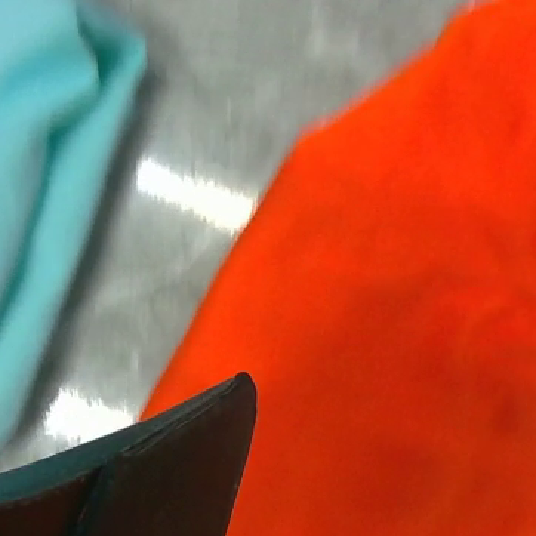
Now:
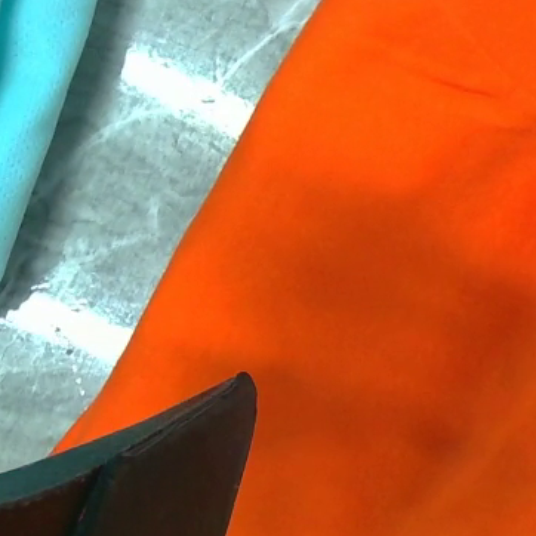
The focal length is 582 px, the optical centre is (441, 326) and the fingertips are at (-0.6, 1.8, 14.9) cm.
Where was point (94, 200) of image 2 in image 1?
[89, 357]
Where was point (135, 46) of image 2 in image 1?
[121, 246]
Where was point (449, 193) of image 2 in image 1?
[377, 318]
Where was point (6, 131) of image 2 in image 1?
[27, 313]
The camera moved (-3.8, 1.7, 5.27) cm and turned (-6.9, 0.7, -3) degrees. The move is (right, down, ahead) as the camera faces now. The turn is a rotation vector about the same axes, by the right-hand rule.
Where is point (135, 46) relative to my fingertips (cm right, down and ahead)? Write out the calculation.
In image 1: (121, 246)
Lens distortion: small
Corrected for the turn = (121, 246) rotated by (6.9, -0.7, 3) degrees = (110, 155)
Disparity in y = 155 - 46 = 109 px
Pixels from centre = 155 - 326 = -171 px
Depth = (focal length * move down - pixels from centre * move ahead) / disparity = (582 * 1.7 - (-171) * 5.27) / 109 = (989.4 - (-901.17)) / 109 = 1890.57 / 109 = 17.3 cm
Right of the camera ≈ -9.2 cm
Down from the camera ≈ -8.5 cm
From the fingertips = (right, down, depth) - fingertips = (-9.2, -8.5, 17.3) - (-0.6, 1.8, 14.9) = (-8.6, -10.3, 2.4) cm
Between the fingers? no
